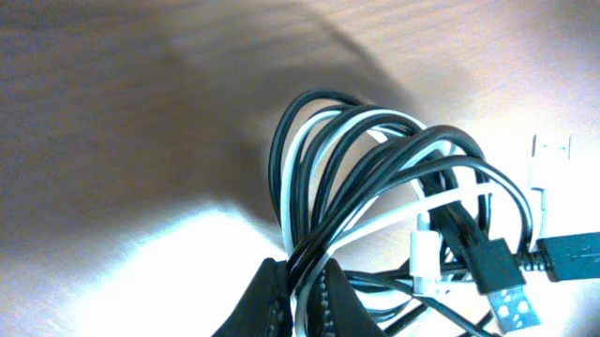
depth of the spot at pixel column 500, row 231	0.197 m
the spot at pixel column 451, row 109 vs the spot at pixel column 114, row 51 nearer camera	the spot at pixel column 114, row 51
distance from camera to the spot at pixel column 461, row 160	0.092 m
